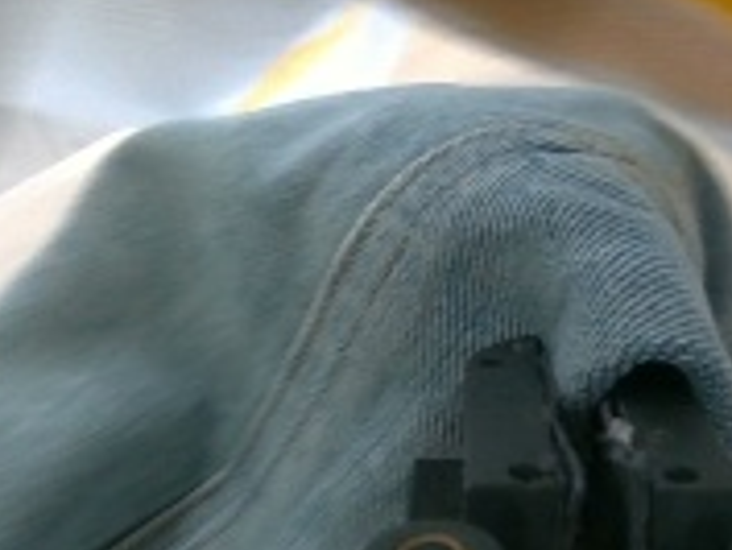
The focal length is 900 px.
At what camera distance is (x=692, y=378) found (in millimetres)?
99

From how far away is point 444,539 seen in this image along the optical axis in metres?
0.07

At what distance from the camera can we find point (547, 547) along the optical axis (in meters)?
0.08

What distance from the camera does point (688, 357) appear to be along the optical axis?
9.8cm

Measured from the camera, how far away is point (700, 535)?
7.5 cm

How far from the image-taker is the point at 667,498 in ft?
0.25
